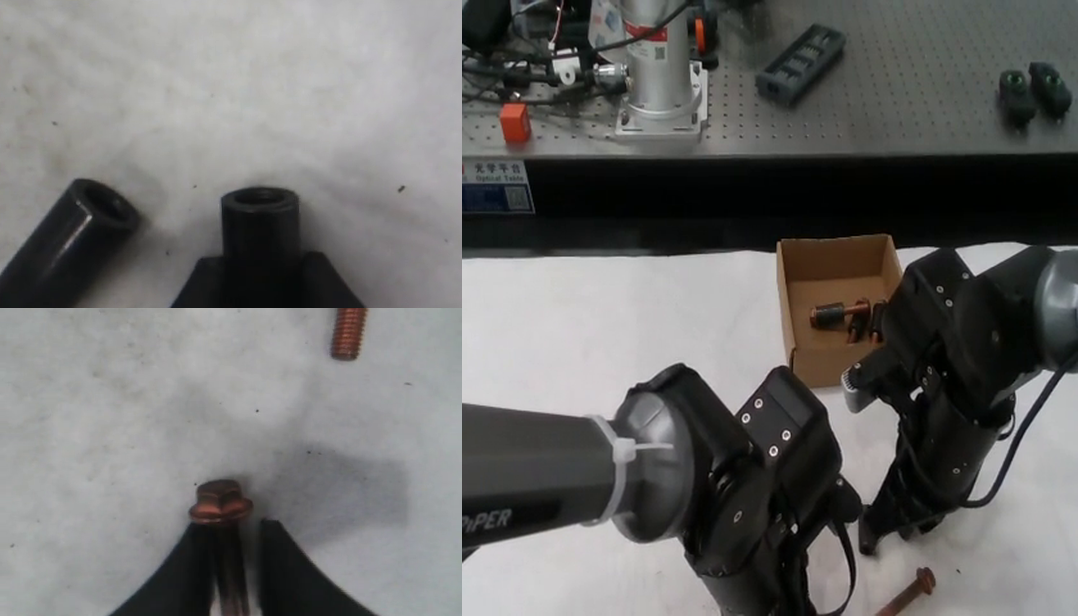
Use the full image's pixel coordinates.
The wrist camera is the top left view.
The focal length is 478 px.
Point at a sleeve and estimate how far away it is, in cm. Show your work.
Pixel: (261, 235)
Endpoints: (226, 272), (298, 267)
Size in pixels = sqrt((298 - 226)**2 + (272 - 267)**2) = 72 px
Physical size ~ 1.6 cm
Depth = focal length * physical size / size in pixels = 478 * 1.6 / 72 = 10.6 cm
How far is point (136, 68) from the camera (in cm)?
11.0
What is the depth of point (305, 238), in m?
0.118
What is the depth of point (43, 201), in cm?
11.5
